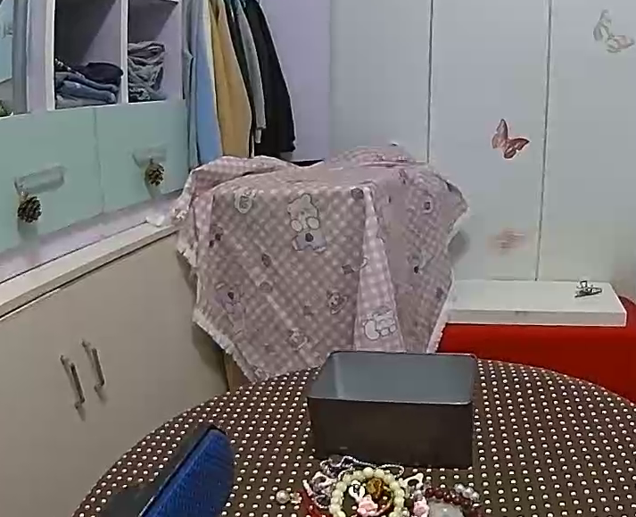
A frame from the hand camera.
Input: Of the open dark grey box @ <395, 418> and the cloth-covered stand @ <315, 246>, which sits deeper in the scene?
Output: cloth-covered stand
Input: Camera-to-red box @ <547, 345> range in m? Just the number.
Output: 1.5
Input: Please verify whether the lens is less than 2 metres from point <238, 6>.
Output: Yes
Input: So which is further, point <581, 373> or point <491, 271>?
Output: point <491, 271>
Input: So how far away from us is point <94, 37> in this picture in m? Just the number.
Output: 1.2
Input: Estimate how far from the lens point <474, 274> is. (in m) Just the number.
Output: 1.9
